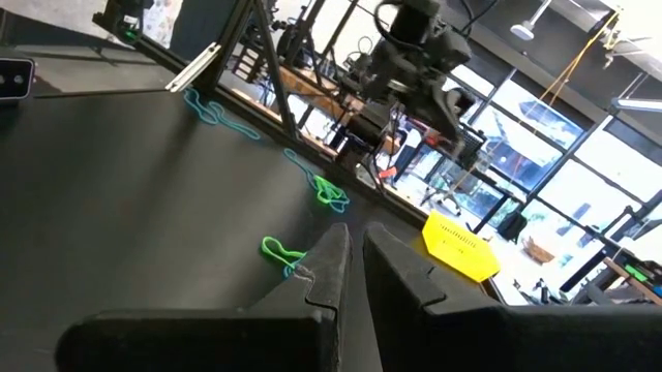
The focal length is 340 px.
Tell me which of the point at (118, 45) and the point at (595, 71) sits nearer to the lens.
The point at (118, 45)
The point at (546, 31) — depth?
3.193 metres
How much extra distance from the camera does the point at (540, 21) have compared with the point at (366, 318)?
2.806 metres
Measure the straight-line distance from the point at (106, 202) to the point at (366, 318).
0.285 metres
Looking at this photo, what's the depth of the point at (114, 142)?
0.383 metres
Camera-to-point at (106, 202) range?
0.299 metres
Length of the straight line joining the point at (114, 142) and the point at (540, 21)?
3.906 metres
